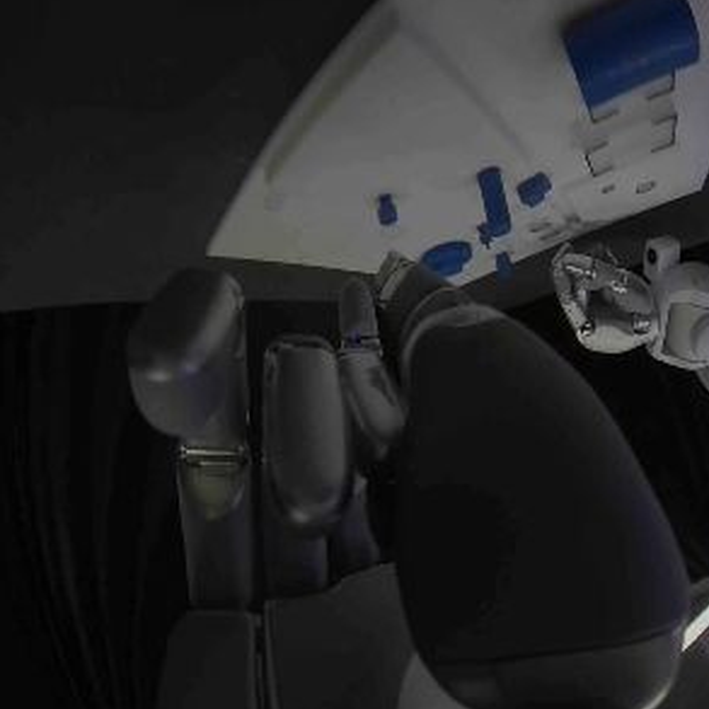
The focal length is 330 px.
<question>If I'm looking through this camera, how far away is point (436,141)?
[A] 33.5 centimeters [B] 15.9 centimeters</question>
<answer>[B] 15.9 centimeters</answer>
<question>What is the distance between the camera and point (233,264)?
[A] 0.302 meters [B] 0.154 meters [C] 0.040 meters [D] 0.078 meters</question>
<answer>[A] 0.302 meters</answer>
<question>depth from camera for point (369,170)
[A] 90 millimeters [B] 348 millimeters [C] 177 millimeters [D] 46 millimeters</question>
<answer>[C] 177 millimeters</answer>
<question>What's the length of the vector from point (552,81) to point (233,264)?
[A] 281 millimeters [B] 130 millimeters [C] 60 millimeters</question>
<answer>[A] 281 millimeters</answer>
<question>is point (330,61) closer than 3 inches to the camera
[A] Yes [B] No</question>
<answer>[B] No</answer>
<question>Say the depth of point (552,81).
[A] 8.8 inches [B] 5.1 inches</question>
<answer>[B] 5.1 inches</answer>
